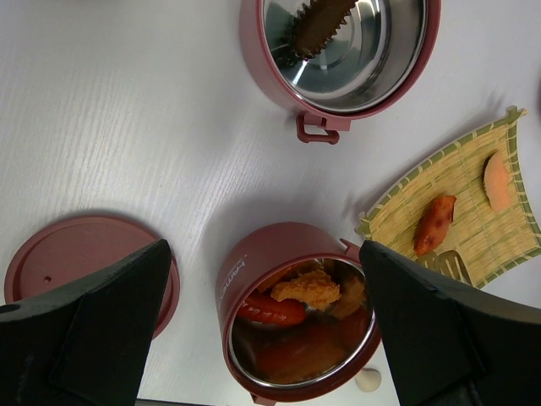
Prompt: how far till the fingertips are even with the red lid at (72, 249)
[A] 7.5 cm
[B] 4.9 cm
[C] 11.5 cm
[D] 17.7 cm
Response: A

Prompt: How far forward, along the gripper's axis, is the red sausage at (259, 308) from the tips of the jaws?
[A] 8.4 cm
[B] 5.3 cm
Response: B

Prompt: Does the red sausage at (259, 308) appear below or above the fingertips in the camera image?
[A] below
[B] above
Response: A

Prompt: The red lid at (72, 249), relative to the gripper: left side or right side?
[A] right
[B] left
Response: B

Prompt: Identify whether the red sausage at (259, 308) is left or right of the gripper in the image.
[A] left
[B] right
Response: A

